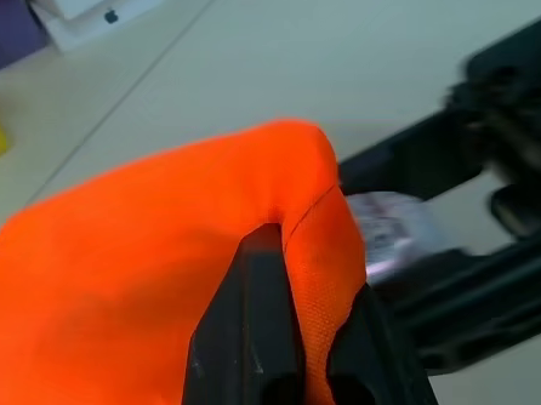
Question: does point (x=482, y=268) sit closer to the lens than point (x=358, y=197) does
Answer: yep

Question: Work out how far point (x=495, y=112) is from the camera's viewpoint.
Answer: about 111 mm

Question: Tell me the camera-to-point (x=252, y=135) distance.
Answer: about 108 mm

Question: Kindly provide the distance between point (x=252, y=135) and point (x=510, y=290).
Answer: about 60 mm

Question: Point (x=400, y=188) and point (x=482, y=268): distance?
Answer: about 40 mm

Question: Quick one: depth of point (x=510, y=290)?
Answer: about 88 mm

